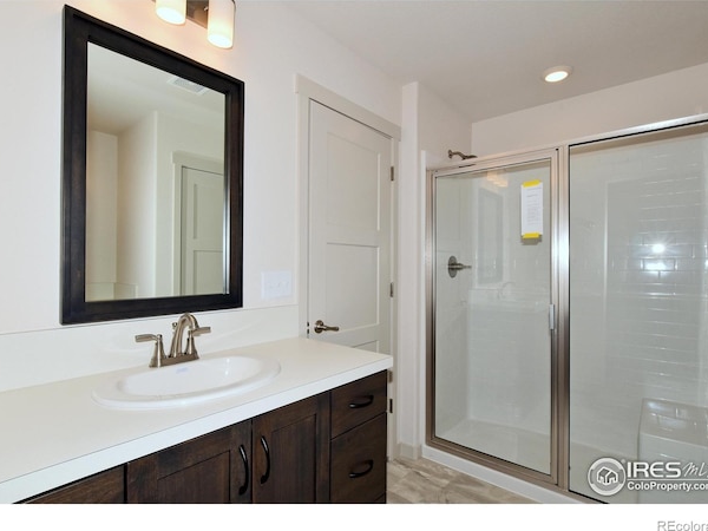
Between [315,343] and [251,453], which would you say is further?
[315,343]

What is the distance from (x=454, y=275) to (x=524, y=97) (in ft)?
4.39

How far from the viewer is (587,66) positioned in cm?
215

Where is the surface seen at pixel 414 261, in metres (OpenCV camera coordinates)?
(0.39, -0.03, 2.36)

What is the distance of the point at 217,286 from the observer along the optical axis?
1.43 metres

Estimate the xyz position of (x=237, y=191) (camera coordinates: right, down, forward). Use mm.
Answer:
(-463, -293, 1473)

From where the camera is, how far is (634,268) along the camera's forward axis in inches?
89.7

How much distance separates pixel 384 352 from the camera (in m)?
2.26

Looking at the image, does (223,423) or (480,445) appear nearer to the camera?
(223,423)

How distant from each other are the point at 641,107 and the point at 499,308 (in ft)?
5.06

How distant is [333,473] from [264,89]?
152 centimetres

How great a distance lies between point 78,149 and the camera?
1082 millimetres

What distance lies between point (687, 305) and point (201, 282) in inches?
103

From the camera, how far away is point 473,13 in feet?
5.56

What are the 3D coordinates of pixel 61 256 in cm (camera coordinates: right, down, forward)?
(-83, -2, 106)

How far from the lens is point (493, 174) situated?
7.70 feet

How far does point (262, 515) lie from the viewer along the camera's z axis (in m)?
0.79

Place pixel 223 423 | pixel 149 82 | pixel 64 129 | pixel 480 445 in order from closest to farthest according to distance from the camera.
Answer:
pixel 223 423, pixel 64 129, pixel 149 82, pixel 480 445

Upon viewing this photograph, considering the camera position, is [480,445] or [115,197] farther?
[480,445]

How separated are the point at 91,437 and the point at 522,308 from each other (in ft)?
7.82

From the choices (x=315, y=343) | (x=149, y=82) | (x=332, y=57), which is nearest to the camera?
(x=149, y=82)

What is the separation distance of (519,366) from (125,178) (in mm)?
2466

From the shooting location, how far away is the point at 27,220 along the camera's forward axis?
101cm
